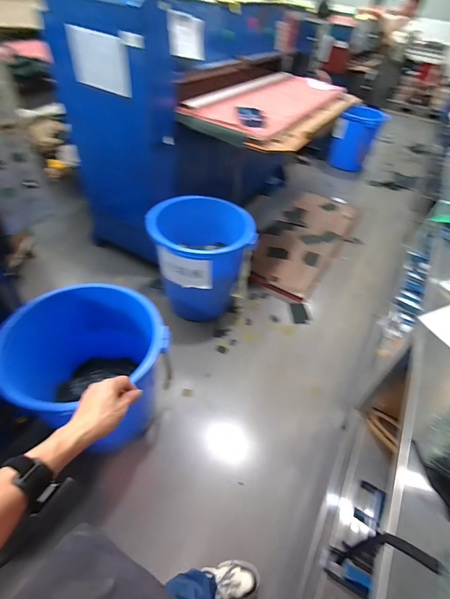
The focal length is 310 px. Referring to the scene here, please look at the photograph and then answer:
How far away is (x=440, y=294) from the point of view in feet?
3.708

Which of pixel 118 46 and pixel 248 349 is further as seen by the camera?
pixel 248 349

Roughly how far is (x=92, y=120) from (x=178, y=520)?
2.222 metres

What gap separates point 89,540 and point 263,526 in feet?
2.904

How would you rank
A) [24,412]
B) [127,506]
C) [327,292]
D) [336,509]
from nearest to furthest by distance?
1. [336,509]
2. [127,506]
3. [24,412]
4. [327,292]

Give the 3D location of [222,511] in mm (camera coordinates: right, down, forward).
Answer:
(-8, 938, 1319)

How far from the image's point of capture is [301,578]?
3.281ft

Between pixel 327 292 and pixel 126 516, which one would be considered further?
pixel 327 292

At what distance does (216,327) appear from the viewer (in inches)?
78.54

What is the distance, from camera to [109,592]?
1.662ft

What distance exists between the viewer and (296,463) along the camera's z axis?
145.3 cm

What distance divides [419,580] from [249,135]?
186.6 centimetres

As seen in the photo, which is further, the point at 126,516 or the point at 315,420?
the point at 315,420

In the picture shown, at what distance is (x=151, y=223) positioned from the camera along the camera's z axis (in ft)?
5.635

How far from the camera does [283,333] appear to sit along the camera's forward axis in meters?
1.969

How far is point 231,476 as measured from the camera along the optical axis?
1.424 m

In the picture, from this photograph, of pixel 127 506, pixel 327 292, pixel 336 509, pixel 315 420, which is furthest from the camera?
pixel 327 292

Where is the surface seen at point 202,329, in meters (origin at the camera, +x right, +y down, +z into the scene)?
(-0.135, 0.198, 1.970)

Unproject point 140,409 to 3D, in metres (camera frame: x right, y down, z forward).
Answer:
(-0.388, 0.517, 1.424)

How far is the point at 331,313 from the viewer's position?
81.90 inches

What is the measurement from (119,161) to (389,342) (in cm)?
207.1

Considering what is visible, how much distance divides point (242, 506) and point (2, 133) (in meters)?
1.622

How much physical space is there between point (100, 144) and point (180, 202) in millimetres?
766
